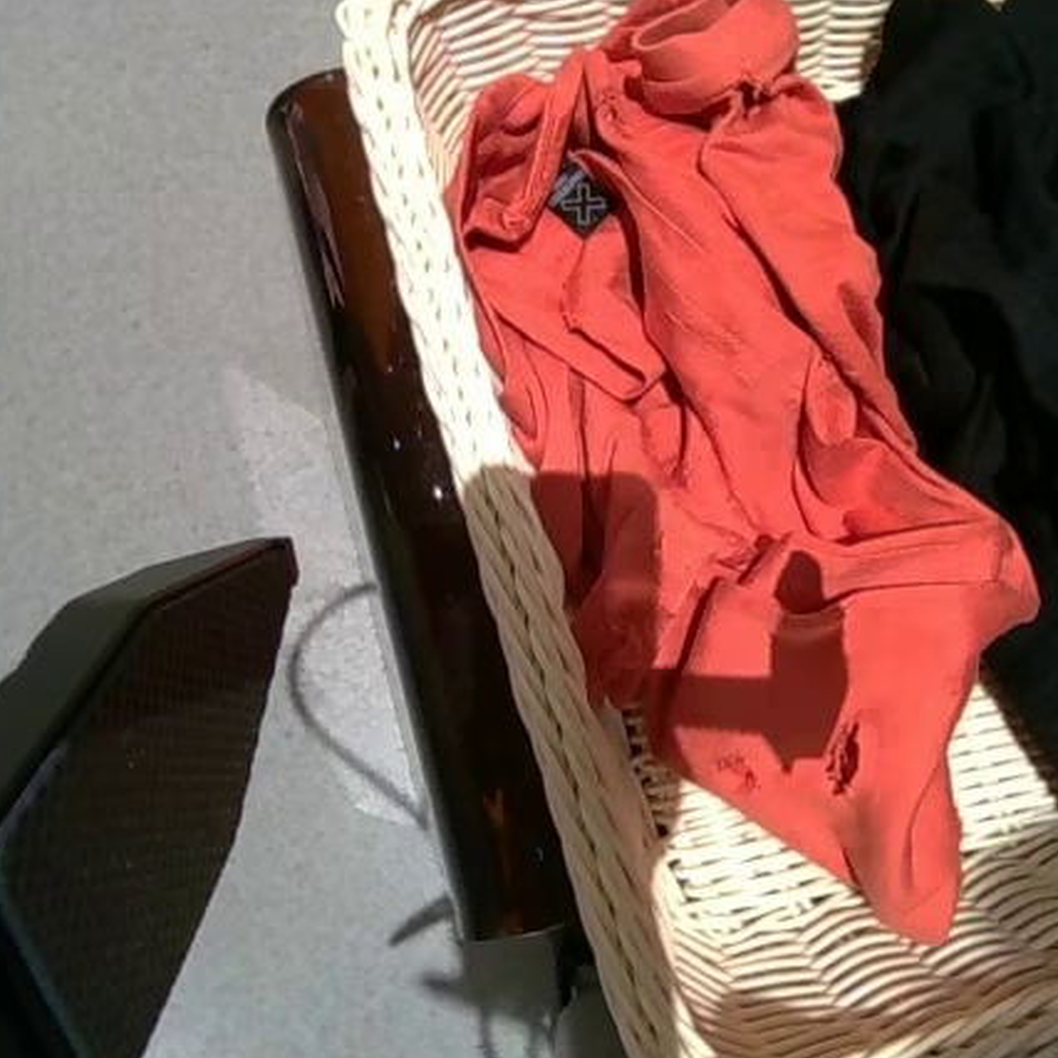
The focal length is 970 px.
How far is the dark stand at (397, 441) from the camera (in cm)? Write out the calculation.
Real size ≈ 27.6 cm
Edges: (305, 81), (523, 933)
Size in the image = √((523 − 305)² + (933 − 81)²) = 879 px
Distance = focal length × real size / size in the image = 970 × 27.6 / 879 = 30.5 cm
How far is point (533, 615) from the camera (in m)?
0.237
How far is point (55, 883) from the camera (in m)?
0.070
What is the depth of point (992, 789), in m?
0.301
